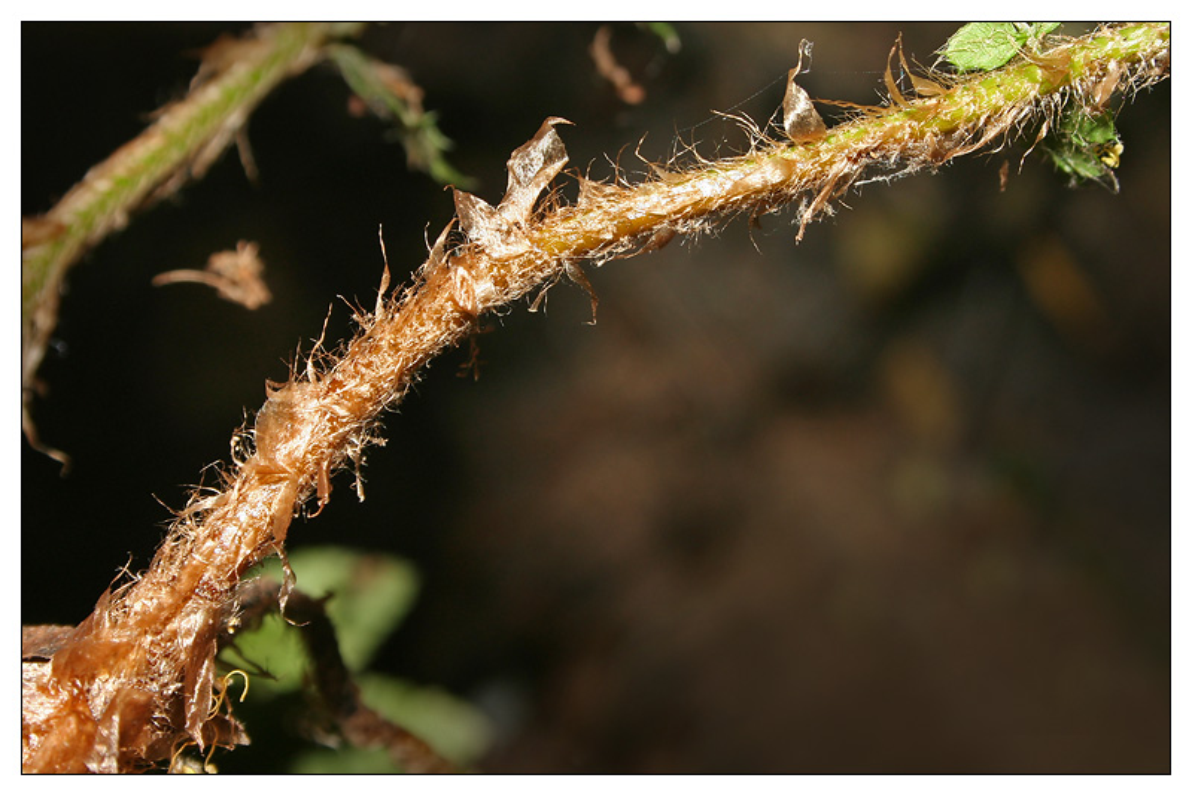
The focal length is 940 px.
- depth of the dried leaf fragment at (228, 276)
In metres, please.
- Approximately 0.093 metres.
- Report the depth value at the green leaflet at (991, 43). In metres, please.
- Looks like 0.074 metres.
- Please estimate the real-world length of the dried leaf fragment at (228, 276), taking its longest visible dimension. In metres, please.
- Estimated 0.011 metres.
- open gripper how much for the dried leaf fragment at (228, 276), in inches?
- 0.2 inches wide.
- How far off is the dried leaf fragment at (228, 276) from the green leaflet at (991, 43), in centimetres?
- Somewhere around 7.2 centimetres.
